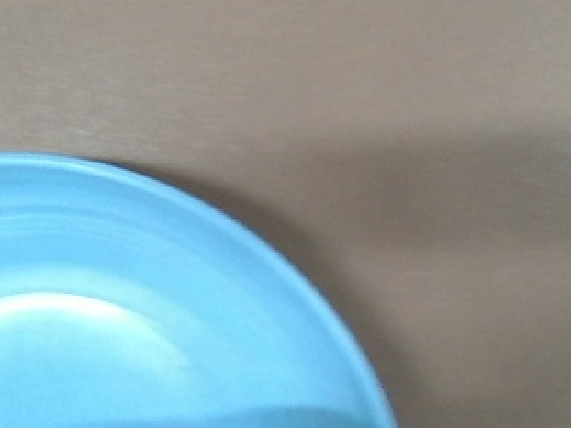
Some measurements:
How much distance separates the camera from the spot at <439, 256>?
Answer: Roughly 20.0 centimeters
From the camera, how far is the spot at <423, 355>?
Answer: Roughly 20.2 centimeters
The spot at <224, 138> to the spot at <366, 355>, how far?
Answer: Roughly 7.3 centimeters
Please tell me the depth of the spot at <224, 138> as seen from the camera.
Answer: Roughly 19.9 centimeters
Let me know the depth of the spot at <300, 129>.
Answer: Roughly 19.8 centimeters
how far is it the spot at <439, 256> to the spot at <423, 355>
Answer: Roughly 2.9 centimeters
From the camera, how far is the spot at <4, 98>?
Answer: Roughly 19.9 centimeters
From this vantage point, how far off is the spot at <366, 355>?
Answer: Roughly 20.2 centimeters
